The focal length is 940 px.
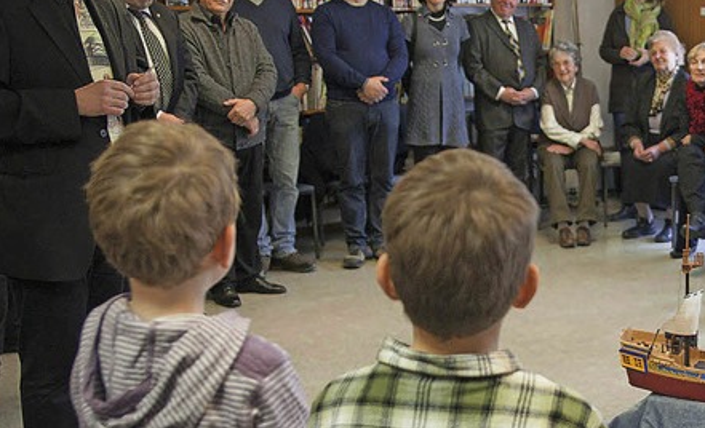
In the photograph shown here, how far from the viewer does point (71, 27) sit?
2.25 metres

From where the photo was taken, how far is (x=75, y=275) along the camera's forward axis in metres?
2.25

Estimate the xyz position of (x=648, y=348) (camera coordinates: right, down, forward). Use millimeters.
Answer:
(844, 386, 2651)

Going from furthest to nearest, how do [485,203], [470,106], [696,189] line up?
[470,106], [696,189], [485,203]

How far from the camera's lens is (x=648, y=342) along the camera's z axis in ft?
8.96

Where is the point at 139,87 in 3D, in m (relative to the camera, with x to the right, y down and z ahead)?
(-0.53, -0.32, 2.39)

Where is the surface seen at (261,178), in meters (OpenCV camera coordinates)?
(-0.47, -0.19, 4.86)

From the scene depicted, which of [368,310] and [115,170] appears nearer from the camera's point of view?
[115,170]

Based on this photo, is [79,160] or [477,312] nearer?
[477,312]

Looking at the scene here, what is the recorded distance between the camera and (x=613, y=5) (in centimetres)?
725

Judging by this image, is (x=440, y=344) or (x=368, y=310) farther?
(x=368, y=310)

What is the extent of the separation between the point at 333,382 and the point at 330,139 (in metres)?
4.26

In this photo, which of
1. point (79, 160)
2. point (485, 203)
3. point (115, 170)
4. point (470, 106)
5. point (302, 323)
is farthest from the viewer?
point (470, 106)

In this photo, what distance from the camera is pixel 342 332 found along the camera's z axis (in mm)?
4196

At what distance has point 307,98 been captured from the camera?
6.10 m

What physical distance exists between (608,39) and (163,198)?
585 centimetres

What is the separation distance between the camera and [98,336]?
1418 millimetres

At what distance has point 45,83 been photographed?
222 centimetres

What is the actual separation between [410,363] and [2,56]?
1427 millimetres

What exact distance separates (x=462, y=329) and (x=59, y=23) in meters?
1.46

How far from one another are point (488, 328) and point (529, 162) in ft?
16.2

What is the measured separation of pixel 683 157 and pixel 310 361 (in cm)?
263

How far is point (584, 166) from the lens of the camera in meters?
5.74
